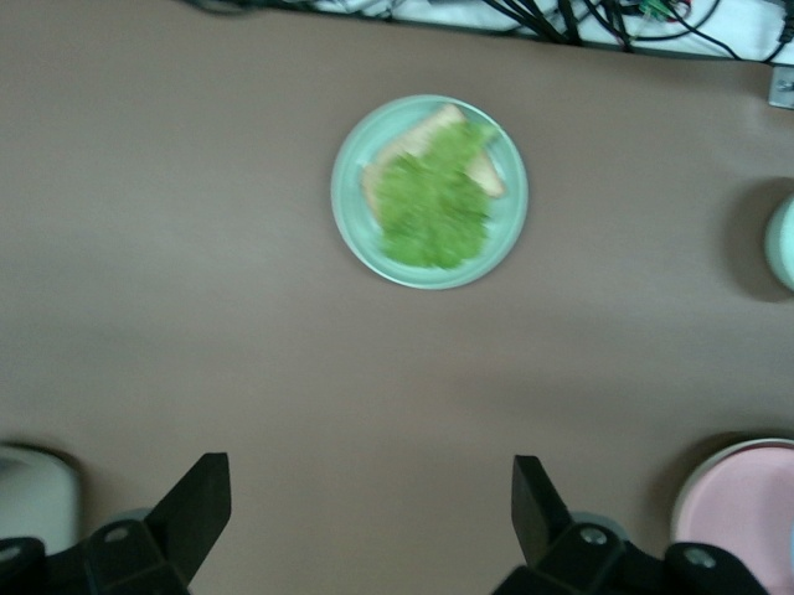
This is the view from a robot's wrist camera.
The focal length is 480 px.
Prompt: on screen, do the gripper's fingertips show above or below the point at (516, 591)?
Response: above

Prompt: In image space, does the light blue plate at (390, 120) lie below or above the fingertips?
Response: above

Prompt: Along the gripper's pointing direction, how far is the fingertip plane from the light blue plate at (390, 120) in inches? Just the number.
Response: 14.4

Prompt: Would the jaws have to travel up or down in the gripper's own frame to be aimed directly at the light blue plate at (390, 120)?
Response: up

